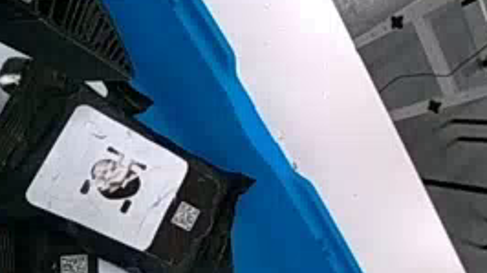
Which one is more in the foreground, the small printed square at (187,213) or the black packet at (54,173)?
The black packet, it seems.
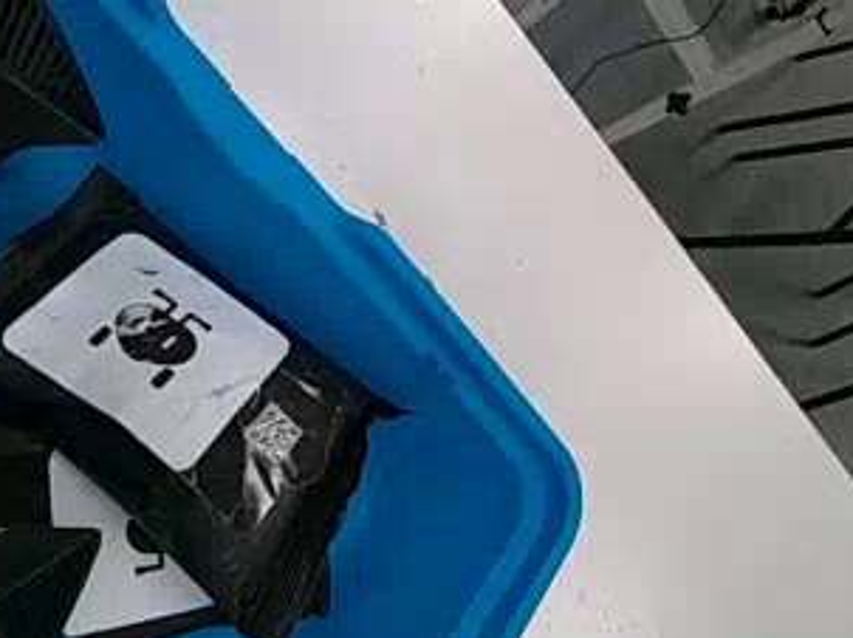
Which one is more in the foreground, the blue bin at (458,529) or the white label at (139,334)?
The white label, it seems.
